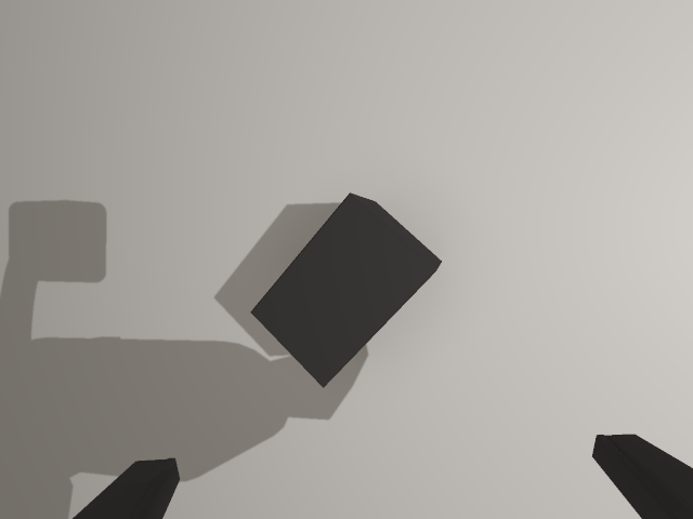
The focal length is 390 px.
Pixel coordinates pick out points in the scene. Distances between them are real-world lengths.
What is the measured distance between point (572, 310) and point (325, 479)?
0.17 m

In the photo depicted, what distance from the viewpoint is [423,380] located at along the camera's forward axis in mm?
206

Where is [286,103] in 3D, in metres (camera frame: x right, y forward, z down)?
(-0.034, 0.217, -0.088)

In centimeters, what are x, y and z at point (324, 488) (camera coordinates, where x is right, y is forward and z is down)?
(-1.3, 22.8, 13.5)

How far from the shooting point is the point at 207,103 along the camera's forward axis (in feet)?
0.76

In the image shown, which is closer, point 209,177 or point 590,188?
point 590,188

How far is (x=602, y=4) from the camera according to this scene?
171mm

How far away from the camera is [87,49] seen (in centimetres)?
25.4

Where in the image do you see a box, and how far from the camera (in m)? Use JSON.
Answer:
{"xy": [344, 287], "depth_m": 0.160}

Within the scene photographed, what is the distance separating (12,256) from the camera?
0.942ft

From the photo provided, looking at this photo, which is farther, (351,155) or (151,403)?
(151,403)

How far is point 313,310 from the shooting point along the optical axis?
0.542ft

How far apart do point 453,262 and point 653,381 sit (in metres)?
0.10

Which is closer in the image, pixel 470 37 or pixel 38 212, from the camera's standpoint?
pixel 470 37

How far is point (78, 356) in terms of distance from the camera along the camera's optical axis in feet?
0.90

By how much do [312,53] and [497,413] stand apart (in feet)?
0.70

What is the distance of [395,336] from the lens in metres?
0.21

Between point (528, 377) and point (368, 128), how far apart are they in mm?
152
